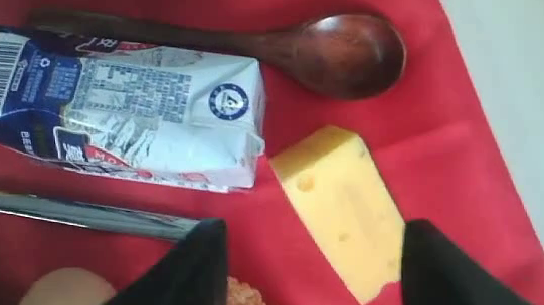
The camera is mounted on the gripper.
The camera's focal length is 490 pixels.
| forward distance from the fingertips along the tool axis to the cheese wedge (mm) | 61 |
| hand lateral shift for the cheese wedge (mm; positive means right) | 10 |
